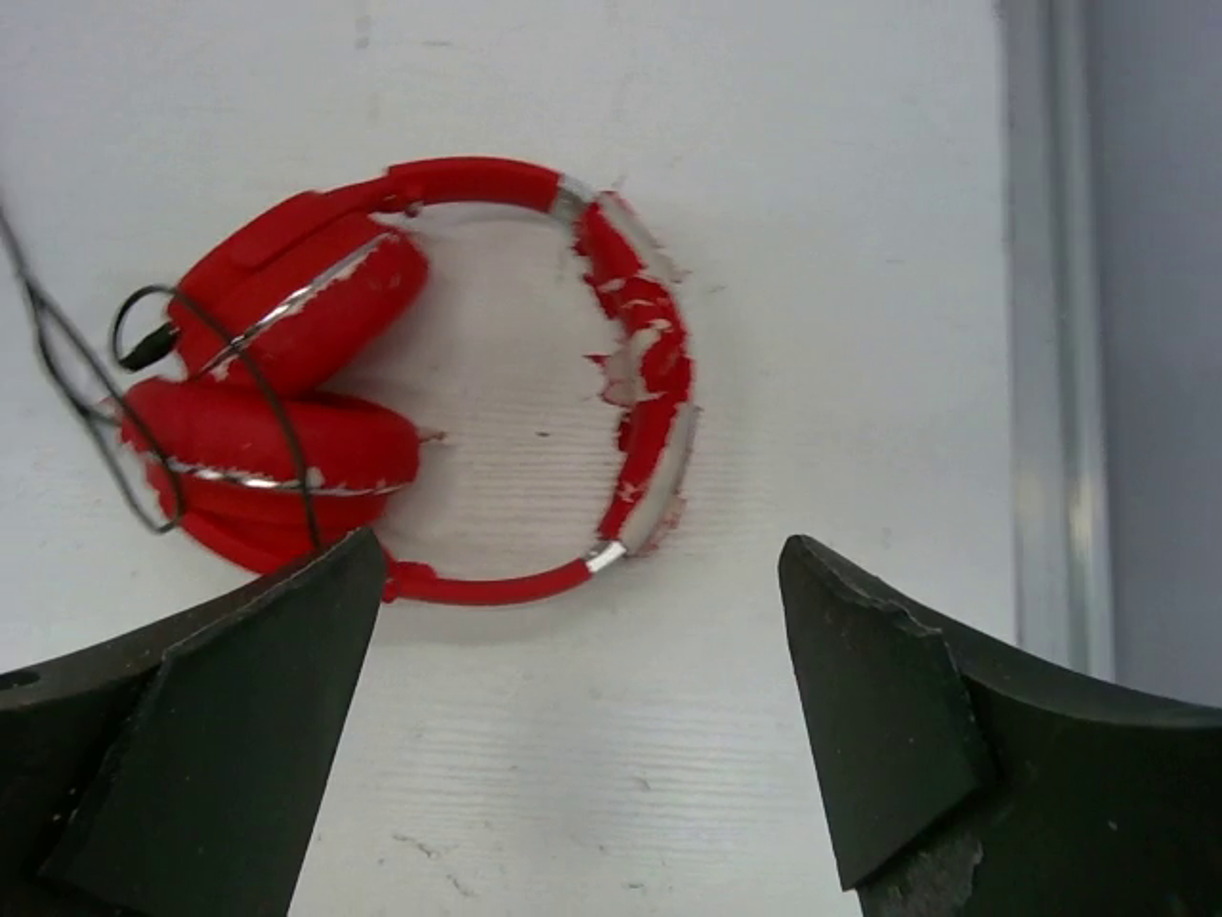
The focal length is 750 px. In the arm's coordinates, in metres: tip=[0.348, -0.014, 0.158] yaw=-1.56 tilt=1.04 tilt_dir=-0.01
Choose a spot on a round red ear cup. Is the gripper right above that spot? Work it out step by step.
Round red ear cup: pixel (302, 310)
Going straight down, the gripper lands at: (584, 567)
Offset right in the image ≈ -0.085 m
Offset up in the image ≈ 0.075 m
Image right, in the arm's axes = (cos(yaw), sin(yaw)) = (cos(-1.56), sin(-1.56)) = (0.011, -1.000)
Image up, in the arm's axes = (-sin(yaw), cos(yaw)) = (1.000, 0.011)
Move = offset right · image right + offset up · image up = -0.085 · (0.011, -1.000) + 0.075 · (1.000, 0.011) = (0.074, 0.086) m
New position = tip + move = (0.348, -0.014) + (0.074, 0.086) = (0.422, 0.072) m
Distance to move = √(0.074² + 0.086²) = 0.113 m
Lined up (within 0.02 m)? 0.113 ≥ 0.02, so no
